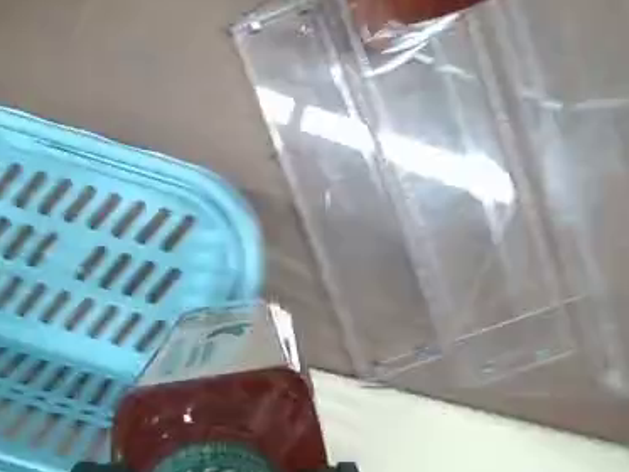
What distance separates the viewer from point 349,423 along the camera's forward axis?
0.57 meters

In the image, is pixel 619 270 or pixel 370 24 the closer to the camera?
pixel 370 24

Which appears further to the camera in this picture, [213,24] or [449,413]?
[449,413]

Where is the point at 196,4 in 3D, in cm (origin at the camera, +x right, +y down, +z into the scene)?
(-9.5, -18.4, 52.7)

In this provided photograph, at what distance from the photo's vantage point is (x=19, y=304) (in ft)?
1.80

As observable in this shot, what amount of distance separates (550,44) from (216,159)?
280 mm

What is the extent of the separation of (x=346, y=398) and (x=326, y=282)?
0.11 metres

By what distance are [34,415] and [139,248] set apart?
162 millimetres

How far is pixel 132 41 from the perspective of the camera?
529mm

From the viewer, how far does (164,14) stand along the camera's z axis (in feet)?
1.73

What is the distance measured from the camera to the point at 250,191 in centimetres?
54.8

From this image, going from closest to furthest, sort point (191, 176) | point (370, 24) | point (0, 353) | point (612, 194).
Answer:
point (191, 176) < point (370, 24) < point (0, 353) < point (612, 194)

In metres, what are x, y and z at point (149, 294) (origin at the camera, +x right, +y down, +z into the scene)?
(-0.143, 0.050, 0.552)

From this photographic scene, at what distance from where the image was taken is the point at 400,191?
55.1 centimetres

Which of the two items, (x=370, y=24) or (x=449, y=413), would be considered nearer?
(x=370, y=24)

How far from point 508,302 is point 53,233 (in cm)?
39.2

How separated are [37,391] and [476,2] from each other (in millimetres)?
404

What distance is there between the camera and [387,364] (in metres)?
0.57

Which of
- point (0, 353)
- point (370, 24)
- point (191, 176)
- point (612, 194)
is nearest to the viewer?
point (191, 176)

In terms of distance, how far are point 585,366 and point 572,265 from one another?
91 mm

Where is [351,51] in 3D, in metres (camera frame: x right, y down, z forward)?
(0.028, -0.146, 0.535)

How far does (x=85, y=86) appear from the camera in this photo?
53.2cm

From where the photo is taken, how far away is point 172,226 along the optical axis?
1.790ft
